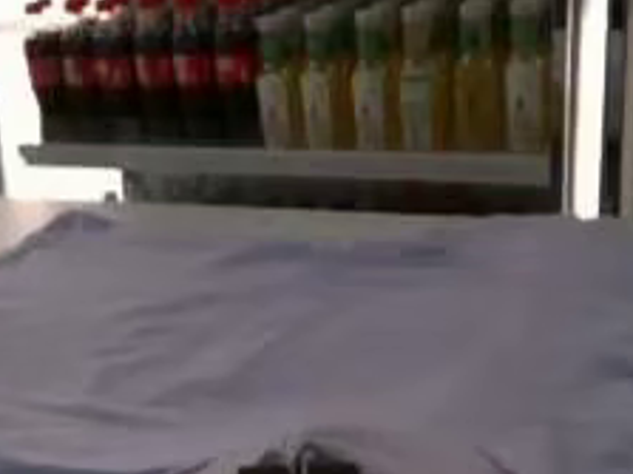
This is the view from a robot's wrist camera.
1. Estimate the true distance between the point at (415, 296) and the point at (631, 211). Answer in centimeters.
Close to 65.3 centimeters.
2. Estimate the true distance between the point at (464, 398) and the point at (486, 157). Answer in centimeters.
Close to 81.7 centimeters.
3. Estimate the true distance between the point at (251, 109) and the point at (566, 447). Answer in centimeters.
Close to 105.7 centimeters.
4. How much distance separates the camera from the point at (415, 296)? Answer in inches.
Approximately 24.6 inches.
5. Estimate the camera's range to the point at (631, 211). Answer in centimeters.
The depth is 118.7 centimeters.
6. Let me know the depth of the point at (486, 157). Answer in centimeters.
It's roughly 125.8 centimeters from the lens.
